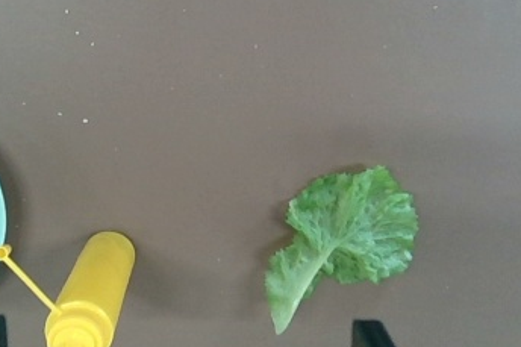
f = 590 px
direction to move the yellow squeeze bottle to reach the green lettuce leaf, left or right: right
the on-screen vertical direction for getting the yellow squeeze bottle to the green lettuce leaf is up
